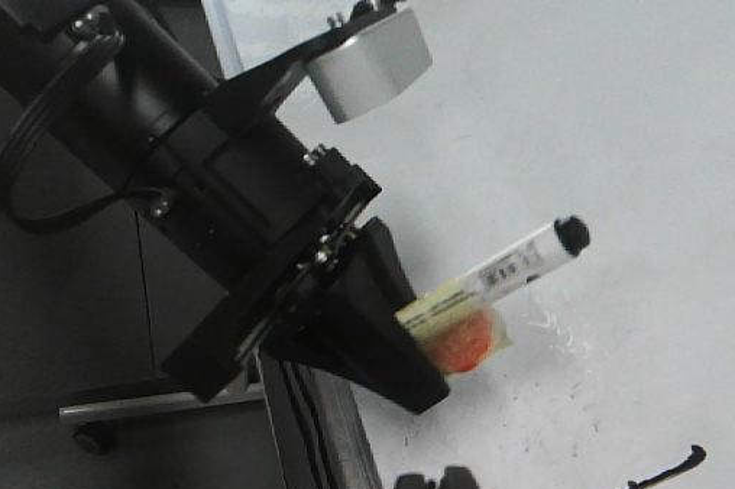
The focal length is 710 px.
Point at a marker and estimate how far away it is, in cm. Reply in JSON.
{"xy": [560, 239], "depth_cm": 25.7}
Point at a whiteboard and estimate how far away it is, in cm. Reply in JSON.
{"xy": [718, 136], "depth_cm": 33.1}
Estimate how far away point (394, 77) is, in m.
0.227
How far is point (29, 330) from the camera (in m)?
1.303
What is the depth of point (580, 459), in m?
0.306
